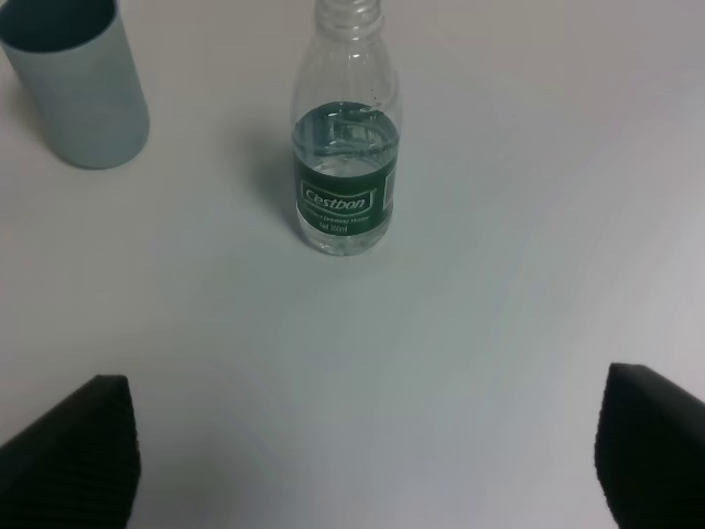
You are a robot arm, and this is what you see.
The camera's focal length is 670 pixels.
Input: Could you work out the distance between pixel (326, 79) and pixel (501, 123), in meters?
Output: 0.219 meters
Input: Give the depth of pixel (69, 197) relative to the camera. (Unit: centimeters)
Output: 44.3 centimeters
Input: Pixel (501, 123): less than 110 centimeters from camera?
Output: yep
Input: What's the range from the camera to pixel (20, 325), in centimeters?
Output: 38.6 centimeters
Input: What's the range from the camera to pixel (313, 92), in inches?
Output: 13.1 inches
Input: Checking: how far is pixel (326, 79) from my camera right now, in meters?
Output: 0.325 meters
